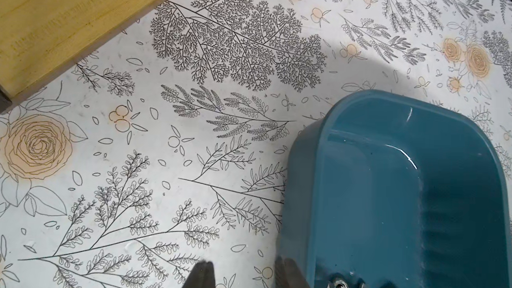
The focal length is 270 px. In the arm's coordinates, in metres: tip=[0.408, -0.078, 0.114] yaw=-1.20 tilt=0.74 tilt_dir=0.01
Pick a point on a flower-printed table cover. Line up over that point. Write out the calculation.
Flower-printed table cover: pixel (43, 219)
Spot straight below the gripper: (195, 225)
Offset right in the image ≈ -0.095 m
Offset up in the image ≈ 0.008 m
Image right, in the arm's axes = (cos(yaw), sin(yaw)) = (cos(-1.20), sin(-1.20)) = (0.362, -0.932)
Image up, in the arm's axes = (-sin(yaw), cos(yaw)) = (0.932, 0.362)
Move = offset right × image right + offset up × image up = -0.095 × (0.362, -0.932) + 0.008 × (0.932, 0.362) = (-0.027, 0.091) m
Target = tip + move = (0.408, -0.078) + (-0.027, 0.091) = (0.381, 0.013) m
Length of the move = √((-0.027)² + 0.091²) = 0.095 m
Already lined up (within 0.02 m)? 0.095 ≥ 0.02, so no
